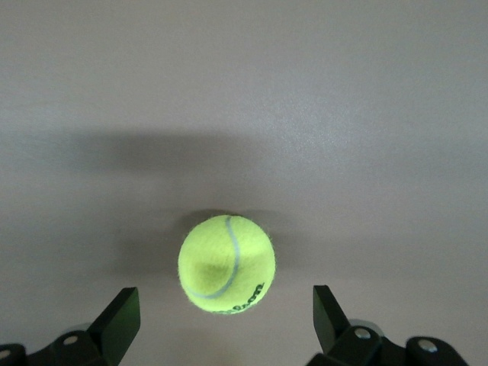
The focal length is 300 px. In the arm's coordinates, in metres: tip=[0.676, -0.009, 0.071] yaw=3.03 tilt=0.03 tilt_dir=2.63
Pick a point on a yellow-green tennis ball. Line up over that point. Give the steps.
Yellow-green tennis ball: pixel (226, 259)
Where the gripper would land: (227, 274)
Offset right in the picture ≈ -0.001 m
Offset up in the picture ≈ 0.008 m
Picture right, in the arm's axes = (cos(yaw), sin(yaw)) = (cos(3.03), sin(3.03)) = (-0.994, 0.111)
Picture up, in the arm's axes = (-sin(yaw), cos(yaw)) = (-0.111, -0.994)
Move = offset right × picture right + offset up × picture up = -0.001 × (-0.994, 0.111) + 0.008 × (-0.111, -0.994) = (0.000, -0.008) m
Target = tip + move = (0.676, -0.009) + (0.000, -0.008) = (0.676, -0.017) m
Length of the move = √(0.000² + (-0.008)²) = 0.008 m
Lined up before the move (within 0.02 m)? 0.008 < 0.02, so yes
